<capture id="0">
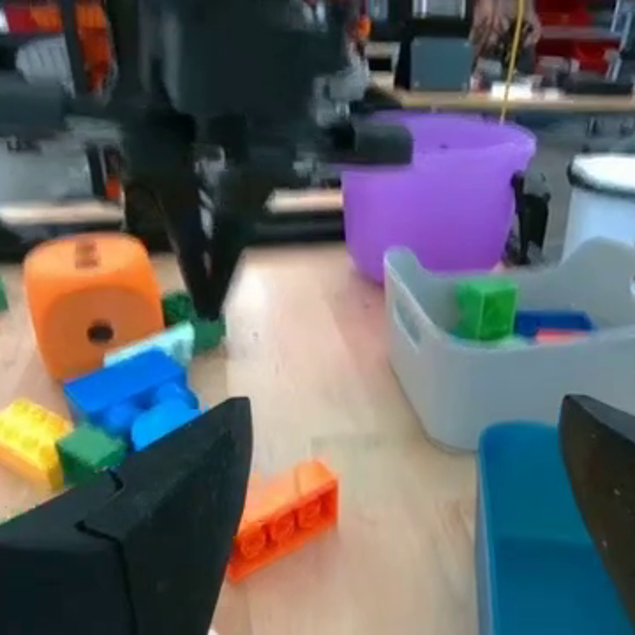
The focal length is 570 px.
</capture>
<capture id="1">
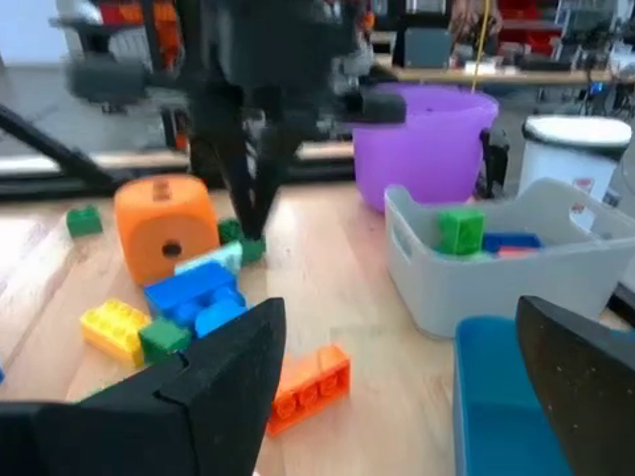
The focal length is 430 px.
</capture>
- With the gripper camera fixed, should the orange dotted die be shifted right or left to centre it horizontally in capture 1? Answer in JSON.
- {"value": "right"}
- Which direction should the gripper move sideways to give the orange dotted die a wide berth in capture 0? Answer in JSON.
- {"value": "right"}
